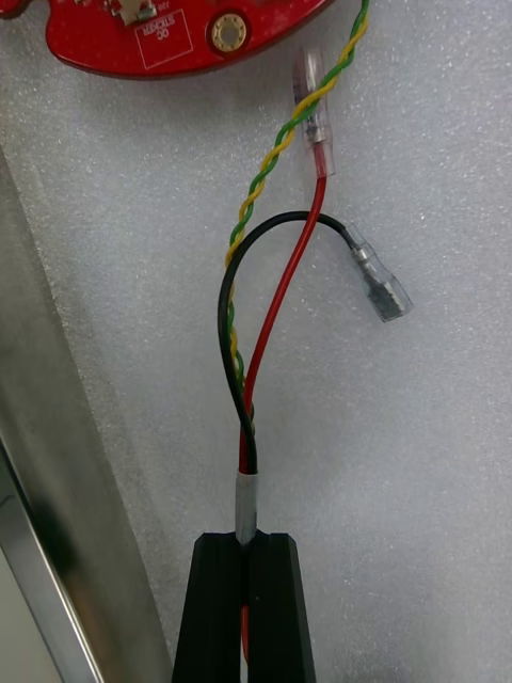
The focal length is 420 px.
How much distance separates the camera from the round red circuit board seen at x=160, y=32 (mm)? 73
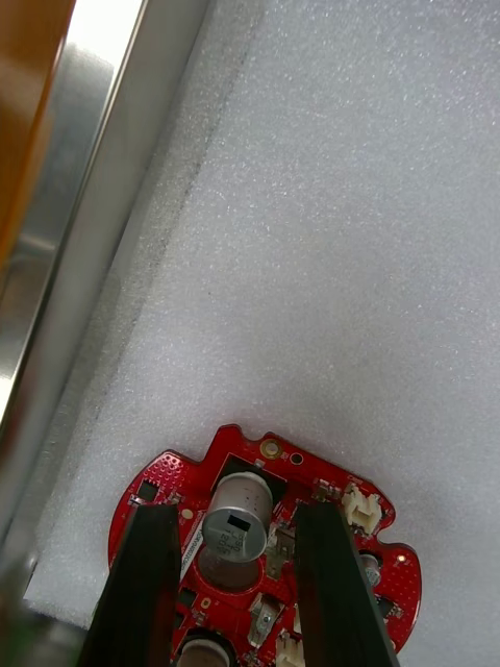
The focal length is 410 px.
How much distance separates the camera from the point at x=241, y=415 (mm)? 112
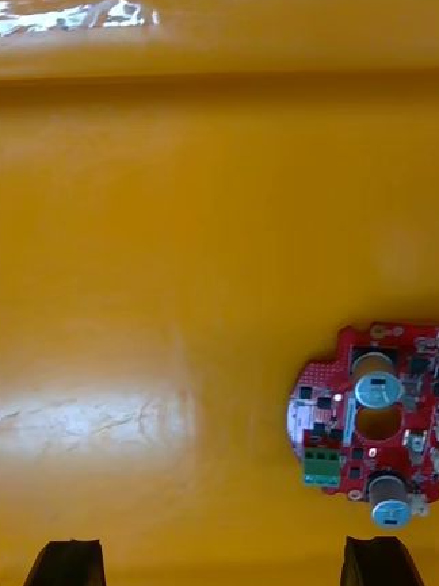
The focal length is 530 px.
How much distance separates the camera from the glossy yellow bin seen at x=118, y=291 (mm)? 195
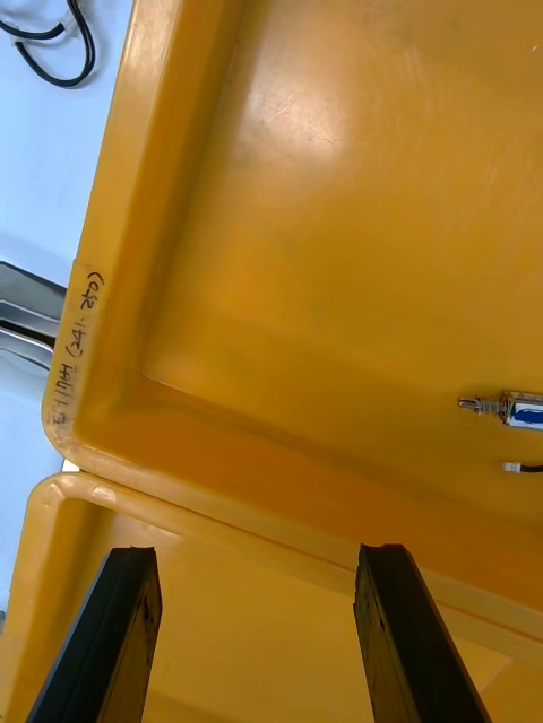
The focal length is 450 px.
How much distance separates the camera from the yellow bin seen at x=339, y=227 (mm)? 220
